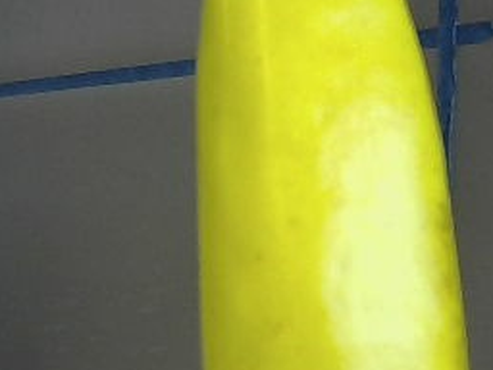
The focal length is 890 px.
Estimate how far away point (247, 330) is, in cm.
11.5
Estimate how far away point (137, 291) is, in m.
0.544
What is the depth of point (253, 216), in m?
0.116
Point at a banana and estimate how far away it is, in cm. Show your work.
Location: (330, 276)
Opposite edges: (200, 268), (454, 256)
Span in pixels = √((454 − 200)² + (268 − 256)²) = 254 px
Physical span ≈ 3.4 cm
Depth = focal length × physical span / span in pixels = 890 × 3.4 / 254 = 11.9 cm
